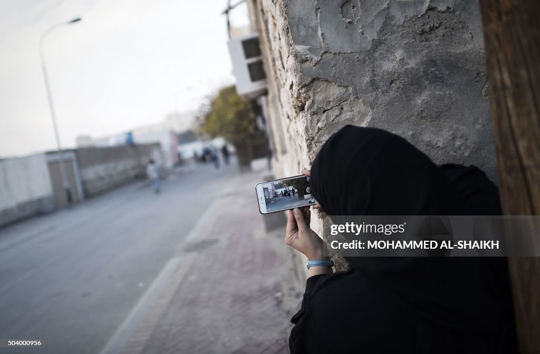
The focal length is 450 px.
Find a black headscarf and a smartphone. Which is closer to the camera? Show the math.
Black headscarf: at (409, 192), depth ~ 90.2 cm
Smartphone: at (284, 194), depth ~ 104.8 cm
Comparison: 90.2 < 104.8
Closer to the camera: black headscarf
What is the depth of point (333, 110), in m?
1.08
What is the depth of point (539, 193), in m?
0.89
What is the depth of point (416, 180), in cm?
90.0
